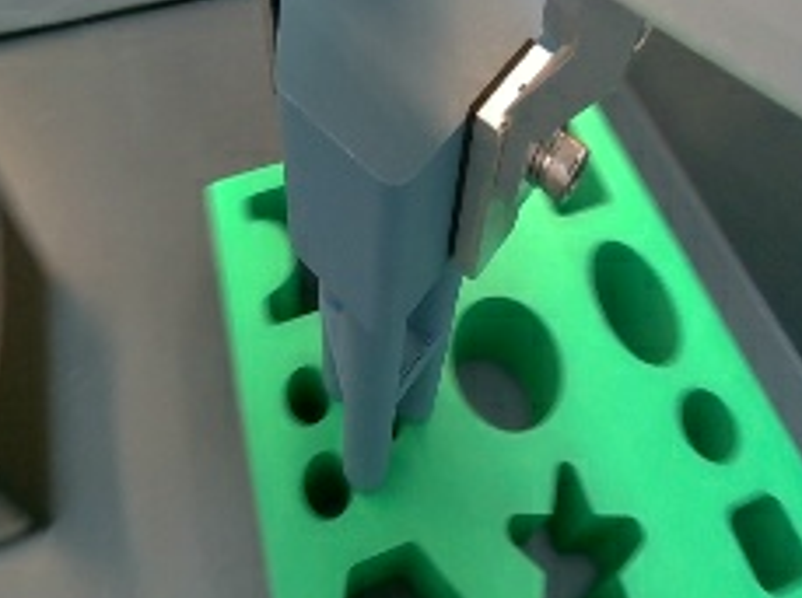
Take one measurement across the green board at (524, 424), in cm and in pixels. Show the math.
Real size ≈ 23.1 cm
Edge pixels: (254, 470), (758, 386)
Apparent size = √((758 - 254)² + (470 - 386)²) = 511 px
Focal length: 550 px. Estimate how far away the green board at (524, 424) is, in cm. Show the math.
Depth = focal length × real size / apparent size = 550 × 23.1 / 511 = 24.9 cm
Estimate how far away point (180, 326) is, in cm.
31.2
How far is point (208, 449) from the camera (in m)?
0.28
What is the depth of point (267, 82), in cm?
39.9
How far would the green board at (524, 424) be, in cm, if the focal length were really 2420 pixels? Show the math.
Depth = focal length × real size / apparent size = 2420 × 23.1 / 511 = 109.4 cm
